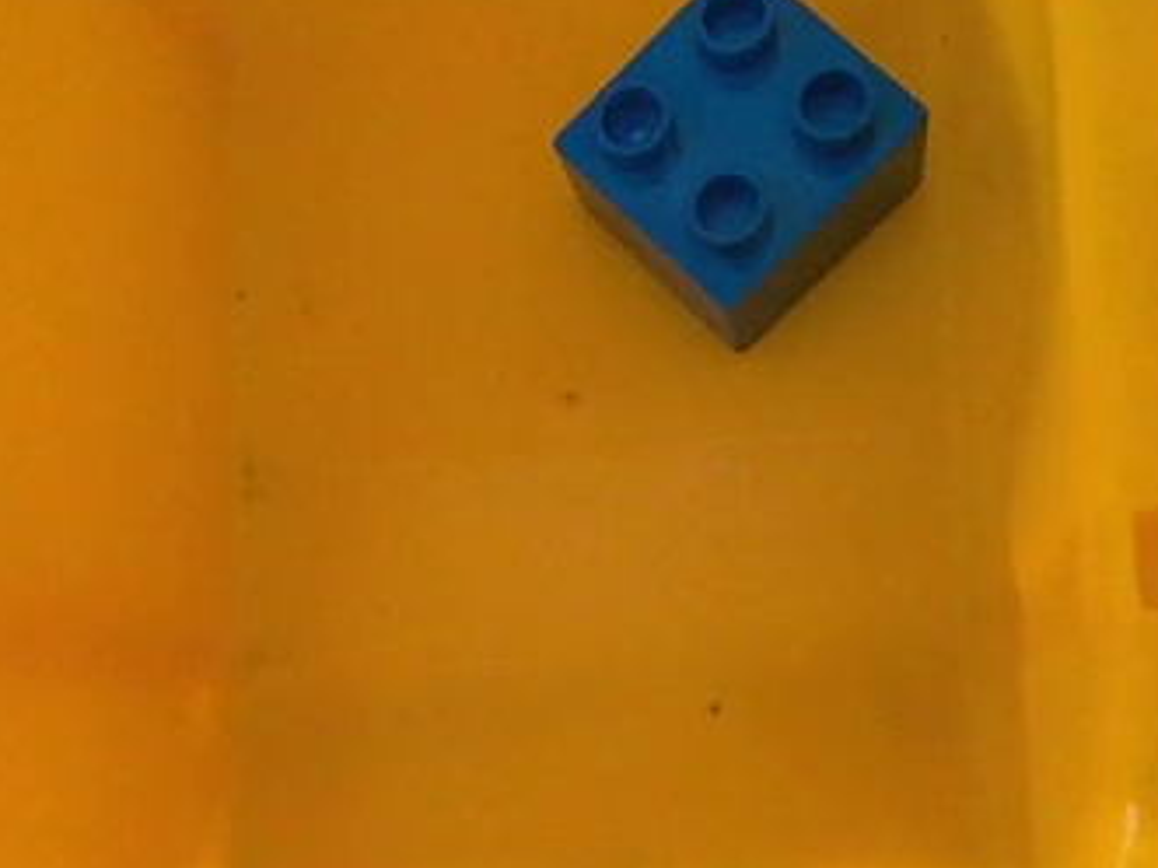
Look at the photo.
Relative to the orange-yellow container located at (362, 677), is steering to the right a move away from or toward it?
away from

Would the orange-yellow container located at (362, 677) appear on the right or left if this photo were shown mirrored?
right

